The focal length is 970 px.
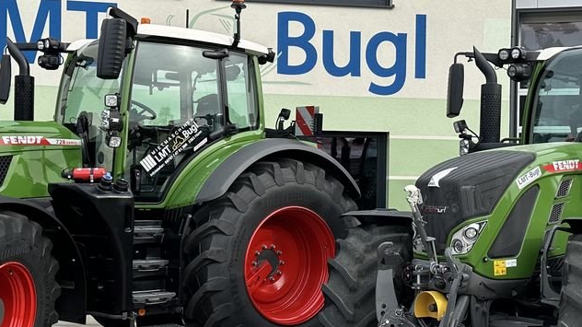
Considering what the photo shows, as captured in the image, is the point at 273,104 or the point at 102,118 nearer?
the point at 102,118

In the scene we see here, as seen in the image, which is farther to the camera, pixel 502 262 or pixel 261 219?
pixel 261 219

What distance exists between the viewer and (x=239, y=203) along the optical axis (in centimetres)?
687

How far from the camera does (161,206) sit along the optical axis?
699 cm

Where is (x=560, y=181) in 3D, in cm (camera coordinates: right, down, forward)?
(153, 10, 546)

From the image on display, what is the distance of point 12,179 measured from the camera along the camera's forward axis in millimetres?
6407

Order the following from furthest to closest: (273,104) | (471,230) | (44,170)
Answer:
1. (273,104)
2. (44,170)
3. (471,230)

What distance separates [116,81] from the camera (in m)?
6.94

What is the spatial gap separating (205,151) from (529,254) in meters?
2.84

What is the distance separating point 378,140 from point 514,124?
180 cm

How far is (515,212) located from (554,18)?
26.9 ft

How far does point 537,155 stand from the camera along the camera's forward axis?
18.0ft

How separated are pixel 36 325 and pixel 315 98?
610 cm

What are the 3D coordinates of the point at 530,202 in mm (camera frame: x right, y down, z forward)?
(1330, 214, 5340)

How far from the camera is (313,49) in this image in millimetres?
11324

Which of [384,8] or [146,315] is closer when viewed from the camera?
[146,315]

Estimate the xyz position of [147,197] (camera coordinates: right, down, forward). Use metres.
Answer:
(-1.03, 0.25, 7.03)

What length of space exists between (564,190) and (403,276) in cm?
104

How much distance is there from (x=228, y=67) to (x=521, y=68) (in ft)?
7.47

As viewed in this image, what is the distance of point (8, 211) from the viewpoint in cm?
587

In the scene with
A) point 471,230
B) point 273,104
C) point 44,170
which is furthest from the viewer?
point 273,104

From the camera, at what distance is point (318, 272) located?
7.62m

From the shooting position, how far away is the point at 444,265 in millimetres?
5153
